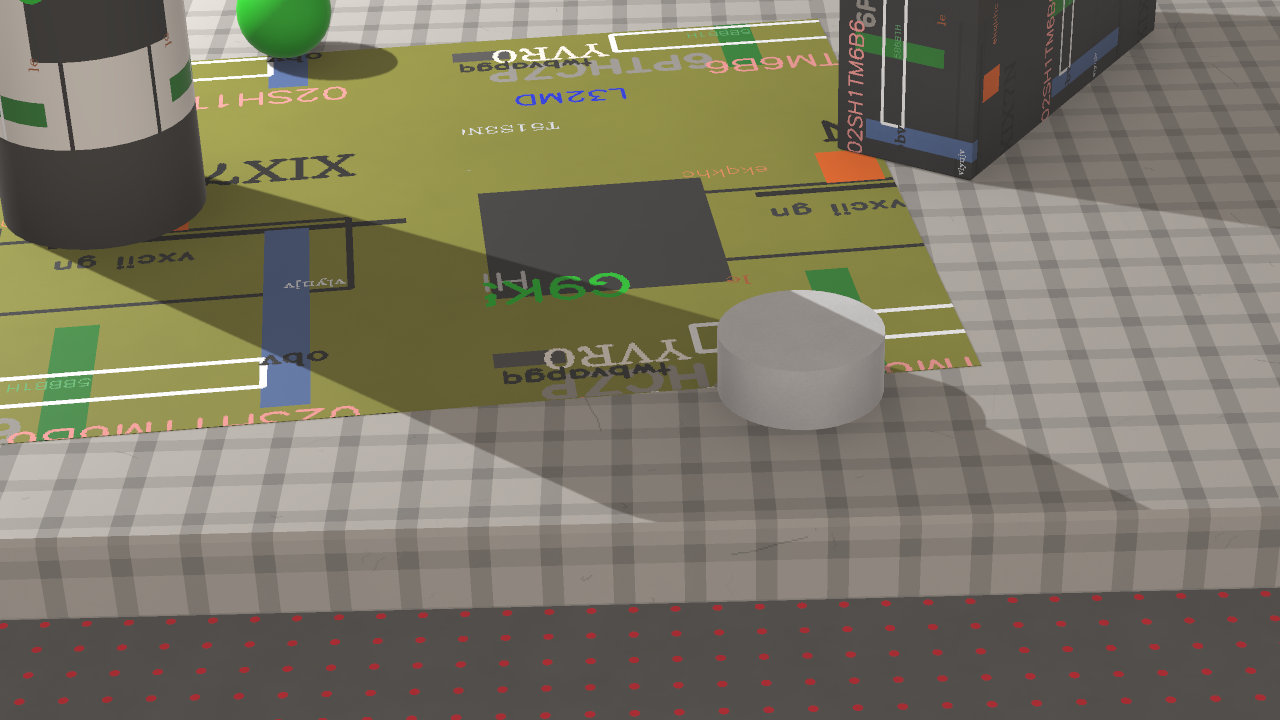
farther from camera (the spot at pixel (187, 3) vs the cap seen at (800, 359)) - The spot at pixel (187, 3).
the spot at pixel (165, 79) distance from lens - 92.2 cm.
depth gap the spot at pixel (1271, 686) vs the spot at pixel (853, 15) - 115.2 cm.
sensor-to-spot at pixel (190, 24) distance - 112.4 cm.
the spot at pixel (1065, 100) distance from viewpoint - 102.5 cm.
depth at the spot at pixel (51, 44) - 89.6 cm.
